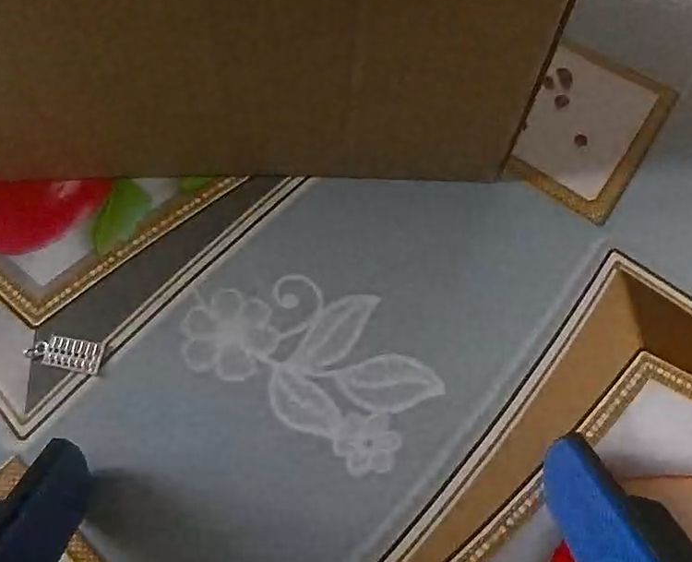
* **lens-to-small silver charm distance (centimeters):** 12.0
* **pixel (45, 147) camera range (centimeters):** 12.4
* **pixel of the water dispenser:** water dispenser not visible
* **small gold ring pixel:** not visible
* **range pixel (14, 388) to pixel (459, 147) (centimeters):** 11.9
